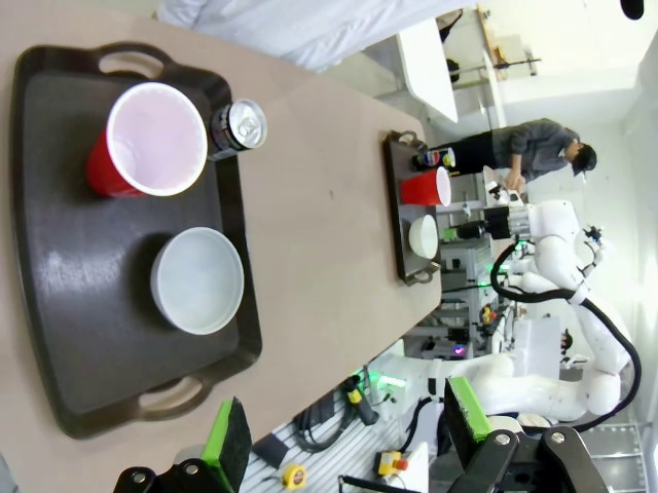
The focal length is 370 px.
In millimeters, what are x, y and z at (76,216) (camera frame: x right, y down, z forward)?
(-247, -36, 308)

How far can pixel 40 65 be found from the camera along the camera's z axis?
0.841ft

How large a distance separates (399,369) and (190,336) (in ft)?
2.622

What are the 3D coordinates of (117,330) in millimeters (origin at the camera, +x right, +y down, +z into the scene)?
(-219, 81, 340)

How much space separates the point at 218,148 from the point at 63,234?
0.730 ft

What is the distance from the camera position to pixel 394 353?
3.721ft

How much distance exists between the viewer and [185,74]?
0.403 meters

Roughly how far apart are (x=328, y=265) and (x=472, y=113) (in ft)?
12.802

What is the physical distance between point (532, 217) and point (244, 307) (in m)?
0.721

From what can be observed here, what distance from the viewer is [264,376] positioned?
0.516 m

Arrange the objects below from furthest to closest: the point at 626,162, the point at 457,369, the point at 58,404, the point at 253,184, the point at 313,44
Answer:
the point at 626,162
the point at 457,369
the point at 313,44
the point at 253,184
the point at 58,404

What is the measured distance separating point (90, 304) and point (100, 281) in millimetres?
25

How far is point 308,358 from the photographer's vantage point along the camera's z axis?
605 mm

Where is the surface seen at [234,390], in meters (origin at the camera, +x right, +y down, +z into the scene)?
(-0.126, 0.186, 0.467)

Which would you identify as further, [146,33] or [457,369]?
[457,369]

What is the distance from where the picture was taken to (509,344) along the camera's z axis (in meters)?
3.014

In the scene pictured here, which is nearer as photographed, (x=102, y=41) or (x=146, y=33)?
(x=102, y=41)

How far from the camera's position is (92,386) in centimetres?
30.8

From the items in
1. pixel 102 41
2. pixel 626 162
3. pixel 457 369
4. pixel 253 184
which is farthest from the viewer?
pixel 626 162

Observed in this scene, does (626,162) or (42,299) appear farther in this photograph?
(626,162)

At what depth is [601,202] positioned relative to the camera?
4036 mm

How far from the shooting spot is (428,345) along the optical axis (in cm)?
280.1

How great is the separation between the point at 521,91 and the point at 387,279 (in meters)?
4.456
